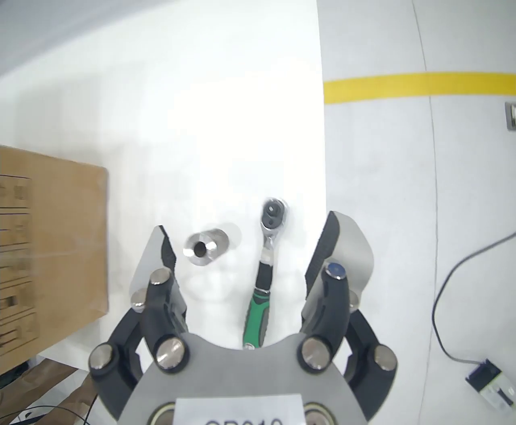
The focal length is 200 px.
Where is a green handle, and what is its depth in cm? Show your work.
Pixel: (256, 319)
Endpoints: (246, 316), (267, 321)
Apparent size = √((267 − 246)² + (321 − 316)²) = 22 px
Actual size ≈ 2.6 cm
Distance = focal length × actual size / apparent size = 200 × 2.6 / 22 = 23.6 cm
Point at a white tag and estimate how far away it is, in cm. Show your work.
Pixel: (267, 409)
Endpoints: (174, 409), (303, 409)
Apparent size = 303 − 174 = 129 px
Actual size ≈ 3.3 cm
Distance = focal length × actual size / apparent size = 200 × 3.3 / 129 = 5.1 cm
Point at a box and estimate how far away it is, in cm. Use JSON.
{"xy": [53, 201], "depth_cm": 21.0}
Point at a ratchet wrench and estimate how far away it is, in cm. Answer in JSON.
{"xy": [275, 208], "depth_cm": 22.6}
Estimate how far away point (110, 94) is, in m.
0.28
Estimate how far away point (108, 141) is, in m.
0.29
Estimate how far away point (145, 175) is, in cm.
27.9
